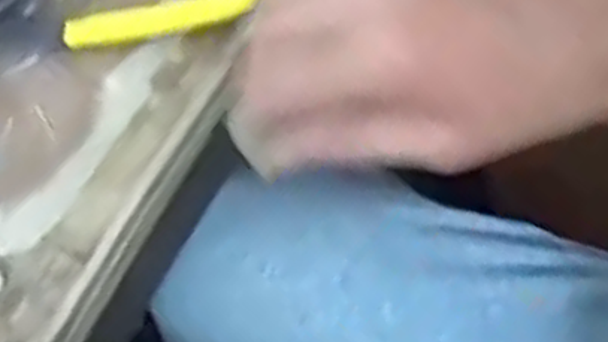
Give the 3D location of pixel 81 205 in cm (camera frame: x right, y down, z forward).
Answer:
(-8.6, 1.3, 41.8)

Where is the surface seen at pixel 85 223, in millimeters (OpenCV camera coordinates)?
(-83, 20, 413)

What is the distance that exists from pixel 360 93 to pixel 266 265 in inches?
5.88

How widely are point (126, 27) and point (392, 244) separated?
14.3 centimetres

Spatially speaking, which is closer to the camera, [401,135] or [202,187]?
[401,135]

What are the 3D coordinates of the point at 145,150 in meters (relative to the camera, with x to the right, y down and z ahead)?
(-0.062, -0.009, 0.420)

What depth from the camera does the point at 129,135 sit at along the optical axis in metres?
0.427

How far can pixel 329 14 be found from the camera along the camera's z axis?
0.313m

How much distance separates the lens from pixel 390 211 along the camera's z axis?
44.9 cm

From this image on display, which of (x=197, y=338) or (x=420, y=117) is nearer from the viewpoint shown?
(x=420, y=117)

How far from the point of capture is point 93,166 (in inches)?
16.75

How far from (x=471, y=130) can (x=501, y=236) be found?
16.2 centimetres

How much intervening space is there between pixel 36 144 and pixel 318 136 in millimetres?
159

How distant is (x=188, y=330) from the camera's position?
463 millimetres

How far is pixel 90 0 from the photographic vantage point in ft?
1.475

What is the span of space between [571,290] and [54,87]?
236 mm

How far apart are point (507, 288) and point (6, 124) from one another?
8.66 inches

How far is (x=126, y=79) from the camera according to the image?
435 mm

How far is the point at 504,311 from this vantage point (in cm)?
43.2

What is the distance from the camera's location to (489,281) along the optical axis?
438 millimetres

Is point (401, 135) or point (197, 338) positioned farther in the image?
point (197, 338)
